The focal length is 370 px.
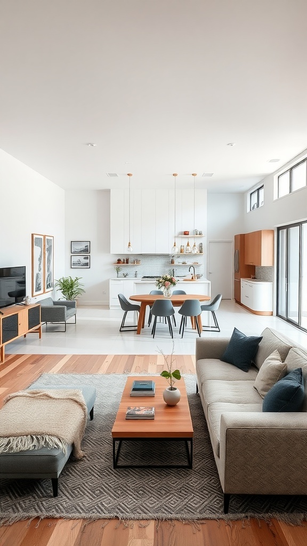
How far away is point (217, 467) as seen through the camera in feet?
7.78

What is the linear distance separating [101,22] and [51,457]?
3170mm

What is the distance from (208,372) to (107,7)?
3.07 metres

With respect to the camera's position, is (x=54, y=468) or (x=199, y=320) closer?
(x=54, y=468)

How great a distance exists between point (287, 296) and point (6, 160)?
630cm

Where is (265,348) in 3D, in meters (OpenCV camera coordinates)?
(1.01, 0.68, 3.35)

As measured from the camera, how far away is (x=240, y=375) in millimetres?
3338

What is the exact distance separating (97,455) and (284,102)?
431 cm

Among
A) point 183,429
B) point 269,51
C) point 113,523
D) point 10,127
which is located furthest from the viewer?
point 10,127

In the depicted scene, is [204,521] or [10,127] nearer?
[204,521]

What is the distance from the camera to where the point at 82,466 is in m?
2.66

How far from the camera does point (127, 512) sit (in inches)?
86.0

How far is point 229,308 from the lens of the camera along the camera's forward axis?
9.99 meters

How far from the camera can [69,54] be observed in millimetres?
3408

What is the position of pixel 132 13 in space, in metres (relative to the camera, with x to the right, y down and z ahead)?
(-0.16, -1.97, 2.82)

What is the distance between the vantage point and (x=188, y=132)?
18.3ft

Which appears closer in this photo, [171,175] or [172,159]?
[172,159]

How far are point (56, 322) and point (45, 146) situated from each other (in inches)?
130

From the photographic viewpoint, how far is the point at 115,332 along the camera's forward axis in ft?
23.6

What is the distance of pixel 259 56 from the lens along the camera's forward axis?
345 centimetres

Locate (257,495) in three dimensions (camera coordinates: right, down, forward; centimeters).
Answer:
(64, 137, 230)

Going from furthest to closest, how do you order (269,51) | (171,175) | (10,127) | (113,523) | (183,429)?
(171,175)
(10,127)
(269,51)
(183,429)
(113,523)

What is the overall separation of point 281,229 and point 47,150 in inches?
209
